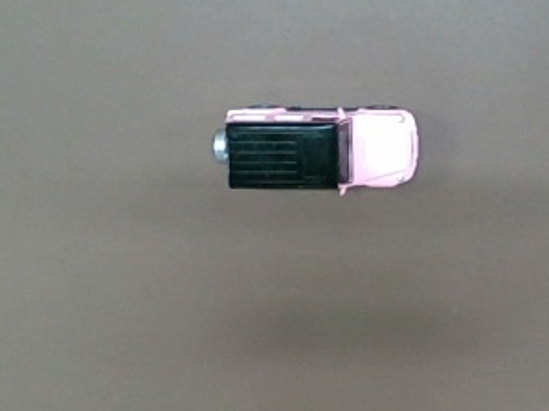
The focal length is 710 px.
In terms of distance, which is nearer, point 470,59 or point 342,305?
point 470,59

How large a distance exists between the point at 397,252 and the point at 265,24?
181 mm

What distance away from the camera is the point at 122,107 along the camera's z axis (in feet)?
1.679

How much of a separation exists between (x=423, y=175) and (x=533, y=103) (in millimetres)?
88

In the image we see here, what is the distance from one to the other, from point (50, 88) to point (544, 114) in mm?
339

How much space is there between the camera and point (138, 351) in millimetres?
553

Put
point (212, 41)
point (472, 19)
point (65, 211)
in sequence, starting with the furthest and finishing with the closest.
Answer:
point (65, 211)
point (212, 41)
point (472, 19)

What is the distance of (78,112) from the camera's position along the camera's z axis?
0.517m

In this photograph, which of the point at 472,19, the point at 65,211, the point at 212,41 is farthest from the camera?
the point at 65,211

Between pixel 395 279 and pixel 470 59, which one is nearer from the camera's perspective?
pixel 470 59

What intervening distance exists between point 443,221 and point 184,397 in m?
0.242

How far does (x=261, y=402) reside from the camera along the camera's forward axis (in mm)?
549

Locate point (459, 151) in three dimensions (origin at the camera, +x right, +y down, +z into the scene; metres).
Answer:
(0.128, -0.037, 0.483)

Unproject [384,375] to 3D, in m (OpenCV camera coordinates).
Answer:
(0.084, 0.129, 0.529)

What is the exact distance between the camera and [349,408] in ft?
1.769

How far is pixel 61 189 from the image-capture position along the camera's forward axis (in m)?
0.532

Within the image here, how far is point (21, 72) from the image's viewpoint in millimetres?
517

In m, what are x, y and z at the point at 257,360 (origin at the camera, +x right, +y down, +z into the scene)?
(-0.012, 0.118, 0.541)

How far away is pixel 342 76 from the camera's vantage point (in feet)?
1.589

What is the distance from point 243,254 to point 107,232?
100 mm

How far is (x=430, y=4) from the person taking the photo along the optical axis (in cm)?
46.5

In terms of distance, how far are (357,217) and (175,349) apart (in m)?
0.174

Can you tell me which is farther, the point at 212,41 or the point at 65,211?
the point at 65,211
